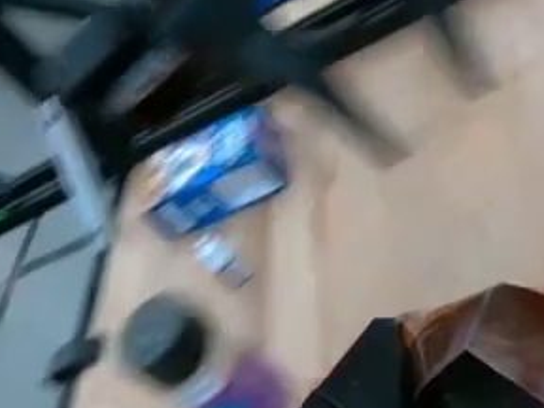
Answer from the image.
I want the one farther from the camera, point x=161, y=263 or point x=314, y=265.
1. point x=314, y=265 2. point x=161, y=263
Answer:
2.
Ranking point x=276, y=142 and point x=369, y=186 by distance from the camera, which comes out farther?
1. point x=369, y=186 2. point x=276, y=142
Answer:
2.
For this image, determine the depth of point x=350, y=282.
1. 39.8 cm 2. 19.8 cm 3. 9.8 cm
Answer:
1.
